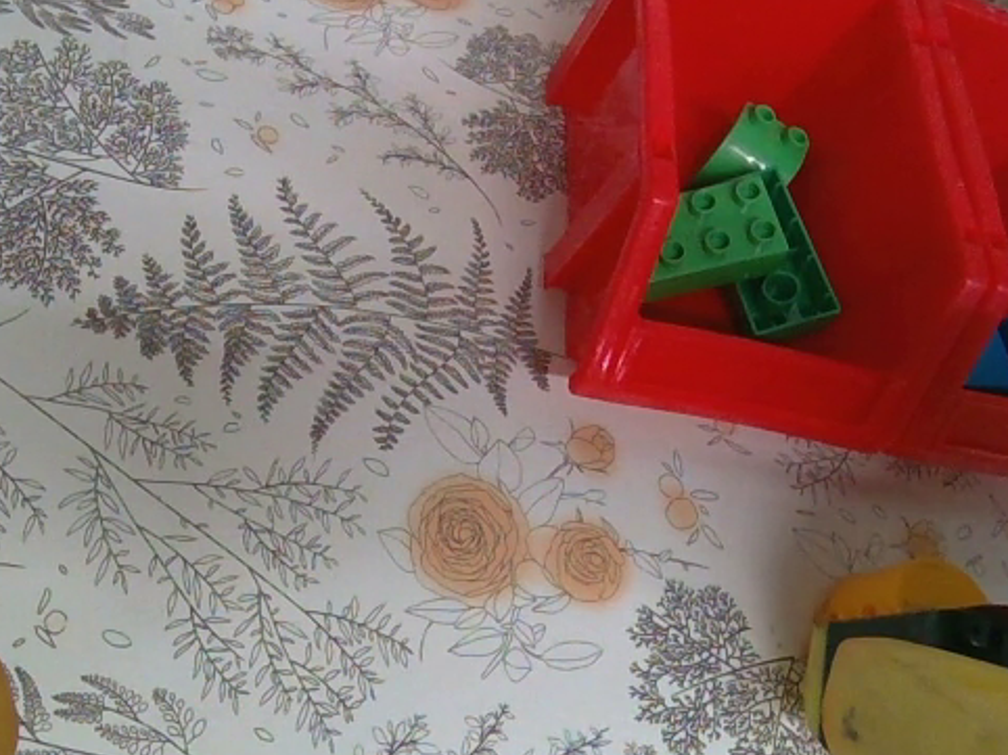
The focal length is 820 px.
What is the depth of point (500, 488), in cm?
26.8
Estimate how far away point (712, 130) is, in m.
0.36
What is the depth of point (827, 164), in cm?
32.5
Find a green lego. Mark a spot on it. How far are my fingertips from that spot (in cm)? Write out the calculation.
Where the fingertips would meet: at (418, 688), depth ≈ 9.4 cm
Green lego: at (726, 237), depth ≈ 28.5 cm
Ahead = object depth − fingertip depth = 28.5 − 9.4 = 19.1 cm
Right of the fingertips ≈ 11.2 cm
Down from the fingertips ≈ -8.8 cm
Distance = √(ahead² + right² + down²) = √(19.1² + 11.2² + (-8.8)²) = 23.8 cm
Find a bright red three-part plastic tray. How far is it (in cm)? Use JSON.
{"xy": [923, 90], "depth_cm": 28.6}
